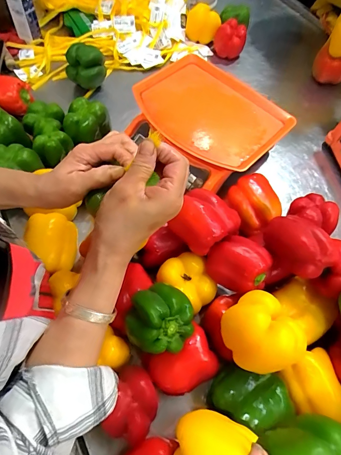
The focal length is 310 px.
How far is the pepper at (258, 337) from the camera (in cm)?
39.9
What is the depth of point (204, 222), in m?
0.441
